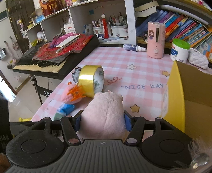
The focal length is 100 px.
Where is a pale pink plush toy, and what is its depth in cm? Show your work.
Pixel: (105, 114)
Opposite edges: (81, 113), (124, 115)
Apparent span = √((124 - 81)² + (115 - 113)²) = 43 px
Actual span ≈ 5.2 cm
Depth = focal length · actual span / apparent span = 100 · 5.2 / 43 = 12.1 cm
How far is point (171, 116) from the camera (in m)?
0.135
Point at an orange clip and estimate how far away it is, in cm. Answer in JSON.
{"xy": [76, 93], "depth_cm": 24.1}
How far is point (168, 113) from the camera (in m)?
0.157
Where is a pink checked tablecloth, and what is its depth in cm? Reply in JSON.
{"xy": [132, 74], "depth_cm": 34.2}
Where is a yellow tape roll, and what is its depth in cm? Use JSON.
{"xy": [90, 79], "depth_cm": 23.9}
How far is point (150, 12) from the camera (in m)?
0.344
